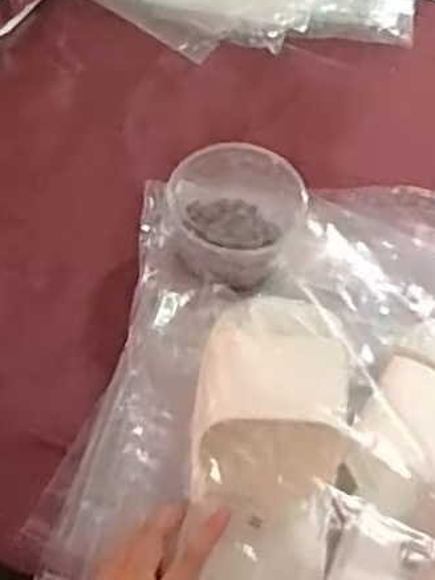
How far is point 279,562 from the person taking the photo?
56.5 centimetres

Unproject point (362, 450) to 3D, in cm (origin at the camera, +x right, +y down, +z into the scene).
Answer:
(9.9, 10.9, 58.9)

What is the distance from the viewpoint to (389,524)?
1.859 feet

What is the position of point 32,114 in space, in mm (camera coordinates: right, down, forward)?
(-186, -175, 736)

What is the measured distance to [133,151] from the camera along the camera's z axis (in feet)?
2.400

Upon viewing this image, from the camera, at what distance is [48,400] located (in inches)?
24.20

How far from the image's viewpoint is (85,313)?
644 mm

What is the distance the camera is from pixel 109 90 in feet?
2.536

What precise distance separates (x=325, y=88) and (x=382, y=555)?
453 mm

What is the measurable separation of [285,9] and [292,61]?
0.060 metres

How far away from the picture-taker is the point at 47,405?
613 mm

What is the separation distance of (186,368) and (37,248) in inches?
6.62

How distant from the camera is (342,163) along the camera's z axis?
769 mm

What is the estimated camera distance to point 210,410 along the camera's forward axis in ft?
1.894

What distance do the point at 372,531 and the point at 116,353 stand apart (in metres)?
0.223

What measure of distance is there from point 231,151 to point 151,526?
0.301 meters

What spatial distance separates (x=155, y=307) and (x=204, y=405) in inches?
3.99

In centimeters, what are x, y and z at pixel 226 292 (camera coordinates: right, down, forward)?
(0.5, 0.0, 65.0)
